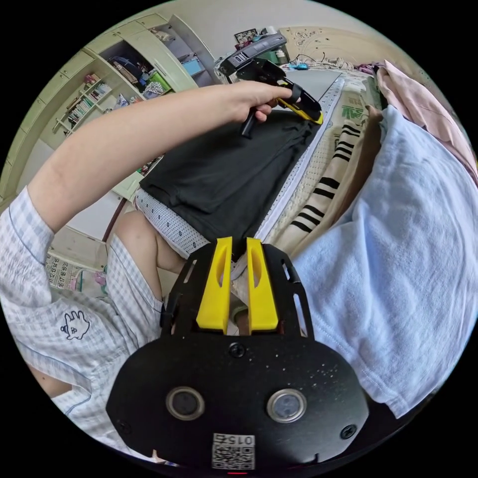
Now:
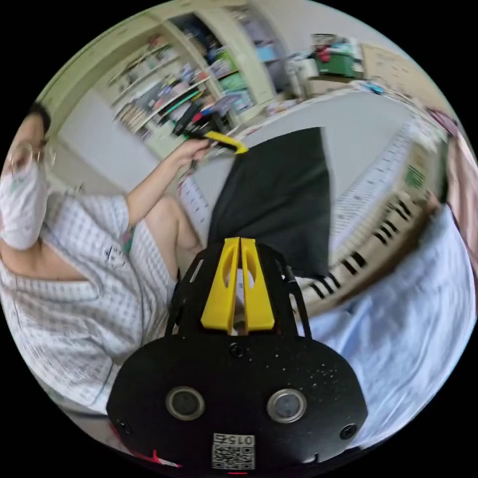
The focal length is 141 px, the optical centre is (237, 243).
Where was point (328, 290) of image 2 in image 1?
[315, 220]
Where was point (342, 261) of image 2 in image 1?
[313, 191]
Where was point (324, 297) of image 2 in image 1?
[314, 229]
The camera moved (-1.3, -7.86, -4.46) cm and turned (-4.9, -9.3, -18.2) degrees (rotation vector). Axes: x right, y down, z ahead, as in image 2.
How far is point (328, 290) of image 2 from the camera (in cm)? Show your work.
Match in image 1: (315, 220)
Lens distortion: too large to triangulate
Depth by eye ≈ 18.7 cm
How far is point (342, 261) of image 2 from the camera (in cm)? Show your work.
Match in image 1: (313, 191)
Lens distortion: too large to triangulate
Depth by eye ≈ 19.9 cm
